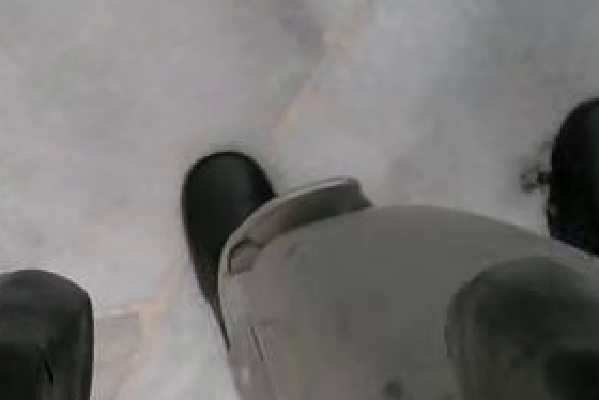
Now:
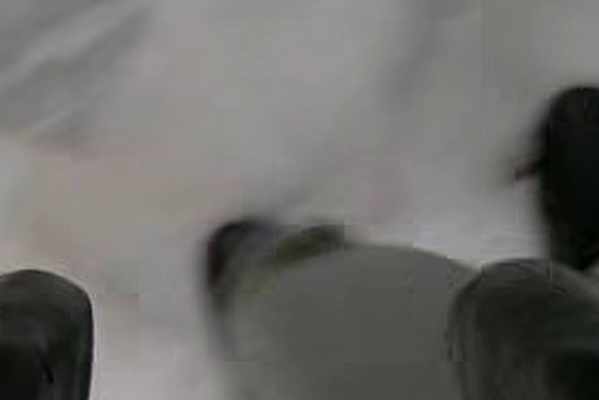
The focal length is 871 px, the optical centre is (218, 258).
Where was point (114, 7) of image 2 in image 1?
out of view
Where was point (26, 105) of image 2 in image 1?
out of view
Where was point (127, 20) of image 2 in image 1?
out of view
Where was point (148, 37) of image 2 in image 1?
out of view
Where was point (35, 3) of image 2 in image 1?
out of view
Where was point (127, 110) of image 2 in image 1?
out of view
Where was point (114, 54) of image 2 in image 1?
out of view
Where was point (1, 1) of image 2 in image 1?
out of view
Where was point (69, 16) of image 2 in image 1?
out of view
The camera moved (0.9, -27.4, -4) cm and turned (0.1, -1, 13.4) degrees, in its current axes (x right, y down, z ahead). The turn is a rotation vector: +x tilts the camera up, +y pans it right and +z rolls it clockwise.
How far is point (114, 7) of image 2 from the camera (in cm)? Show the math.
Same point in image 1: out of view, so can't triangulate
Depth by eye ≈ 60.8 cm
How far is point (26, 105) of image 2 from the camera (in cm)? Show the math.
Same point in image 1: out of view, so can't triangulate
Depth by eye ≈ 61.5 cm
